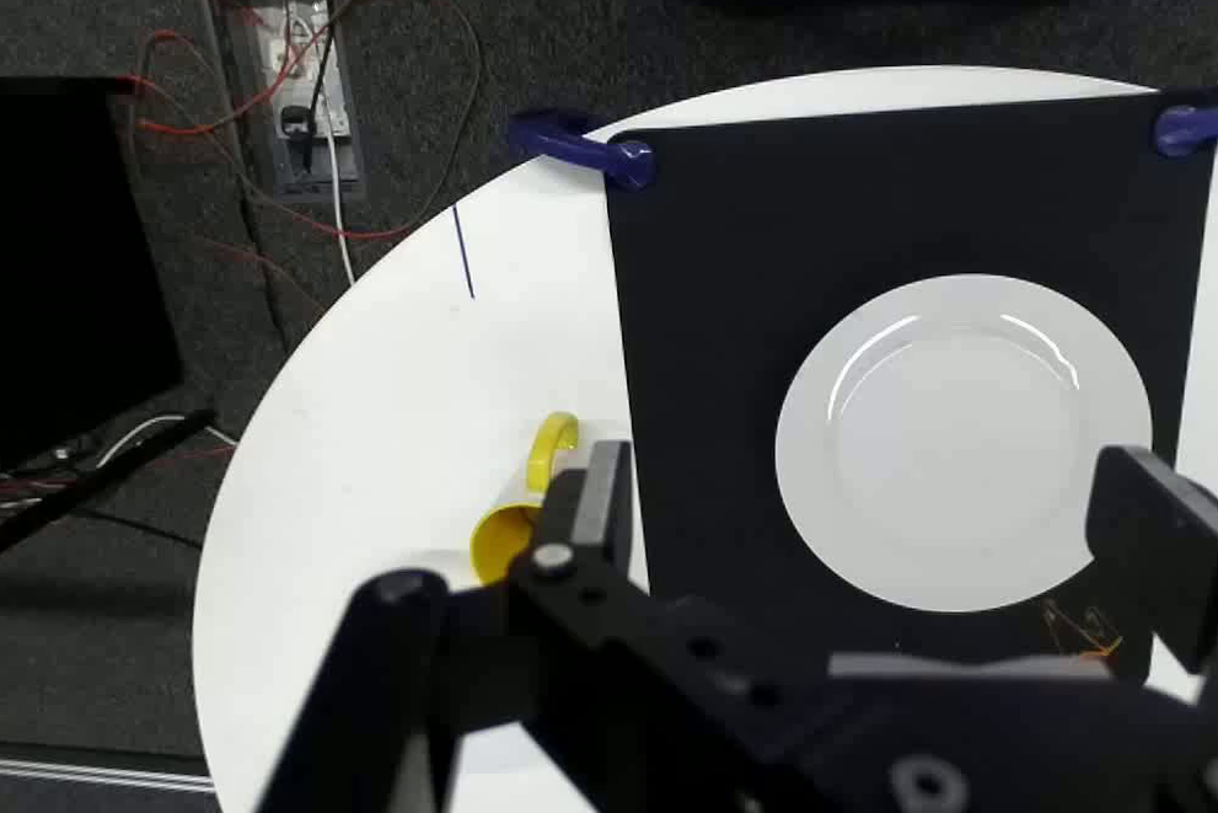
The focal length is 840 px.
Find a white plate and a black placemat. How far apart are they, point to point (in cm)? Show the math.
White plate: pixel (965, 392), depth ≈ 56.1 cm
Black placemat: pixel (806, 212), depth ≈ 54.2 cm
Difference across the image ≈ 15.9 cm
Depth difference = 56.1 - 54.2 = 1.9 cm
Straight-line distance = sqrt(difference across the image^2 + depth difference^2) = sqrt(15.9^2 + 1.9^2) = 16.0 cm
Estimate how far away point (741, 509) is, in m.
0.620
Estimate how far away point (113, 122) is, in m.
1.355
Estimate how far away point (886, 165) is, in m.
0.527
